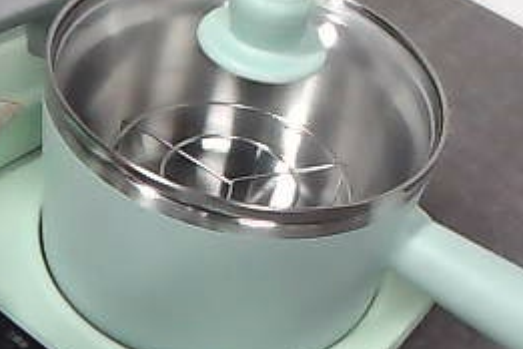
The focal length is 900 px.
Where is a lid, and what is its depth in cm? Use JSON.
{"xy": [241, 99], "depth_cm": 41.3}
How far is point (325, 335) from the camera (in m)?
0.37
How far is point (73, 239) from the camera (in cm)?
34.5
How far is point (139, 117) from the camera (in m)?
0.40
